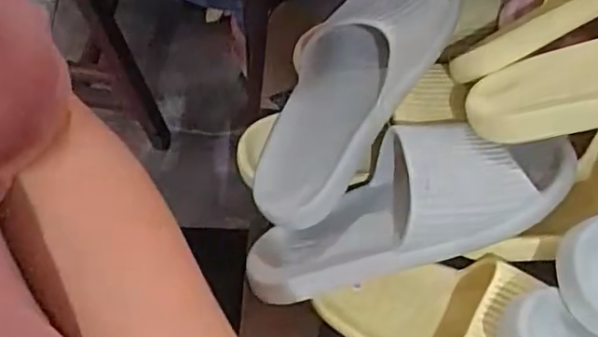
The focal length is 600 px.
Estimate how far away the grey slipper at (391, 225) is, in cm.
48.1
